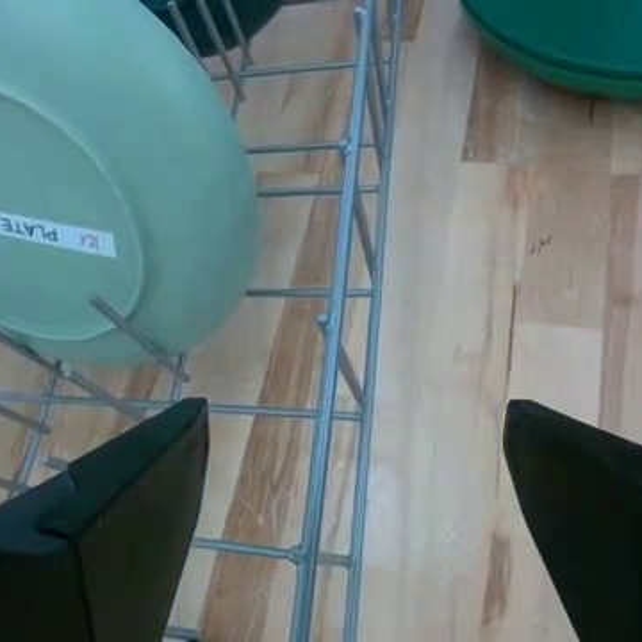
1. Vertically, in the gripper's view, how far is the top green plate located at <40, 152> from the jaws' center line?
4.3 cm up.
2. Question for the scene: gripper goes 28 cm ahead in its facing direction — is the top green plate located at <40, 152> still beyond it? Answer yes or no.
No.
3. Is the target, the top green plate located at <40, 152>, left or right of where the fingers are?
Left.
